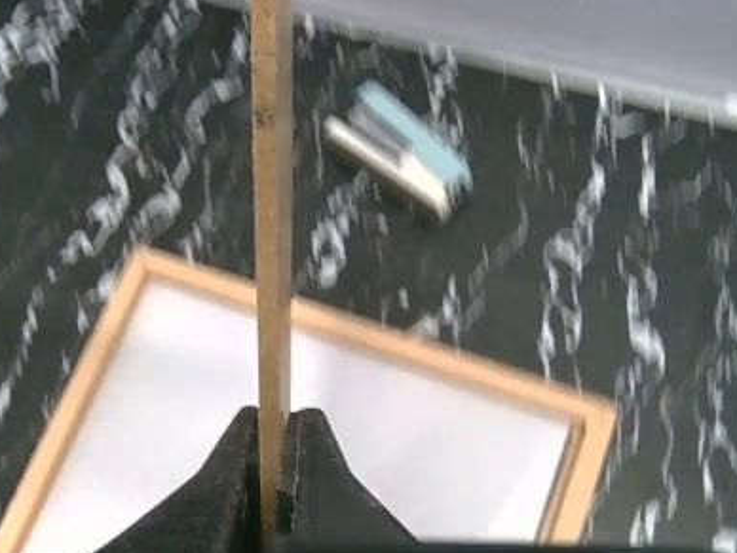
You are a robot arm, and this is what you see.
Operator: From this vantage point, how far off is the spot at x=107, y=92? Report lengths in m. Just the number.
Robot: 0.644
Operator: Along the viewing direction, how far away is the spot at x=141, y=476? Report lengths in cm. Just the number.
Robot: 52.3
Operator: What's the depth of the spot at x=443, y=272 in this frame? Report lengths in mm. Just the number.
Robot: 564
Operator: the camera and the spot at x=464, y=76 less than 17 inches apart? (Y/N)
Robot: N.
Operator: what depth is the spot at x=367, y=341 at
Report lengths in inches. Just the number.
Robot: 21.4
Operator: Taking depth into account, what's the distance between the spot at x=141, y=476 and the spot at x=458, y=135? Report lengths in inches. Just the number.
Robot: 12.7
